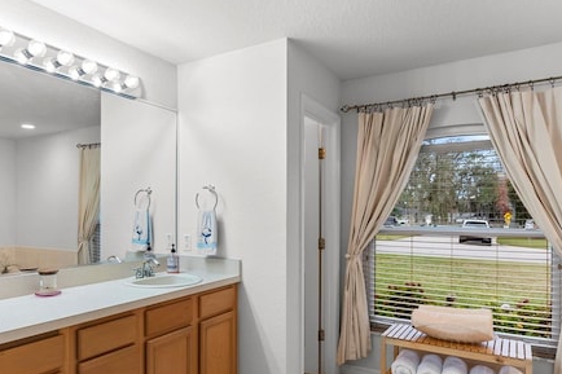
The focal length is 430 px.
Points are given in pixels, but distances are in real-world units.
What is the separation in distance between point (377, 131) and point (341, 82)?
22.2 inches

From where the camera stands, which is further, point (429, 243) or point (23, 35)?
point (429, 243)

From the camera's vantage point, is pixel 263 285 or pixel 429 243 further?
pixel 429 243

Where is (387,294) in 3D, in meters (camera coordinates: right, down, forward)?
(0.85, 0.87, 3.45)

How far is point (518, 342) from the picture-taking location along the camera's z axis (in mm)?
2859

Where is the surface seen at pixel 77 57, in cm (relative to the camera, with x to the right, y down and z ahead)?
(-118, -74, 242)

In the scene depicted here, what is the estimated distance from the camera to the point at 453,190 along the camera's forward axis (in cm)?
329

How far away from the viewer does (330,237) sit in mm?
3503

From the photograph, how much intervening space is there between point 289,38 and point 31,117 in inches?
62.8

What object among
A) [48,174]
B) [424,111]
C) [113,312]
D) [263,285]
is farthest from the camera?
[424,111]

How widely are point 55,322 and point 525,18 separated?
9.54 ft

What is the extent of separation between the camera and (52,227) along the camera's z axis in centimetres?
232

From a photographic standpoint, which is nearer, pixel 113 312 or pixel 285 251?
pixel 113 312

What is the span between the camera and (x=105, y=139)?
266cm

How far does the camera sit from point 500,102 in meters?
3.04

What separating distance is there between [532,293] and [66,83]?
3.26 m

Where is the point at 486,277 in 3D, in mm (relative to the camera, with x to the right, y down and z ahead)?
(1450, 654, 3139)

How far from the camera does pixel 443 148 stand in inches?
131

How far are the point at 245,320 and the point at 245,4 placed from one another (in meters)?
1.92

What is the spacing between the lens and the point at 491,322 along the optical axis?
271cm

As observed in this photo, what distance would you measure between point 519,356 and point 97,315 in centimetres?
235

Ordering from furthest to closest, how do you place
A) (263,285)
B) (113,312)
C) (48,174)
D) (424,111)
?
(424,111), (263,285), (48,174), (113,312)

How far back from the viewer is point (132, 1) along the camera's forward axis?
7.30 ft
